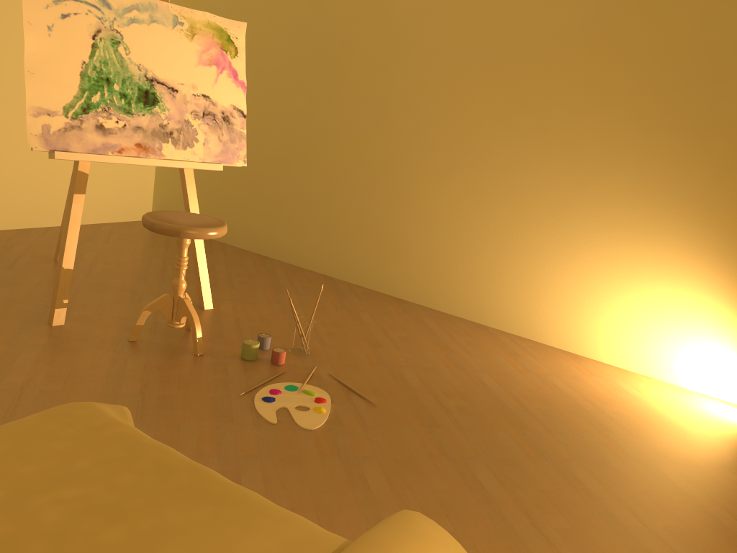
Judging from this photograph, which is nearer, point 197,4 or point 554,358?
point 554,358

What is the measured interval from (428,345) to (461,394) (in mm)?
580

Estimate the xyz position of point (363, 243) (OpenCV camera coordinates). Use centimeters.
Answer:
(-3, -22, 420)

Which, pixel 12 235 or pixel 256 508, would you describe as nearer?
pixel 256 508

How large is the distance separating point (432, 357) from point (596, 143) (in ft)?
4.77

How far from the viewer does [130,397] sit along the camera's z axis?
2.25 m

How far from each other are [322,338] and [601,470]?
1.43 meters

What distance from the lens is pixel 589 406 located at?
2890mm

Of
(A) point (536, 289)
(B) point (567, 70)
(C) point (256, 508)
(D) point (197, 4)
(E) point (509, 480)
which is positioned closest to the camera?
(C) point (256, 508)

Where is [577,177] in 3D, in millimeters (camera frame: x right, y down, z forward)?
(1140, -540, 3481)

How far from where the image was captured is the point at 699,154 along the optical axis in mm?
3179

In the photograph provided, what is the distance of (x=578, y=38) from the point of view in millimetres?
3388

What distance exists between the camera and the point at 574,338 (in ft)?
11.8

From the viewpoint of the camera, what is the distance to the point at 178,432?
2.08 meters

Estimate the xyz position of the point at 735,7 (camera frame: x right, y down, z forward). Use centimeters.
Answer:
(174, -128, 303)

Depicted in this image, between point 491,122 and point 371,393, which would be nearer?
point 371,393

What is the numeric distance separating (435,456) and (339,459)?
0.35 metres

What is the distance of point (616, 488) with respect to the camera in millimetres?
2208

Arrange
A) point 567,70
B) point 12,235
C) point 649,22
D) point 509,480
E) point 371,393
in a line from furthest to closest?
point 12,235 > point 567,70 > point 649,22 > point 371,393 > point 509,480

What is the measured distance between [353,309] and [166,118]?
1.46m

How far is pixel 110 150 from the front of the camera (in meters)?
2.79

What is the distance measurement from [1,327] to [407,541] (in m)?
2.31

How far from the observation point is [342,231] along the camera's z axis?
427 cm
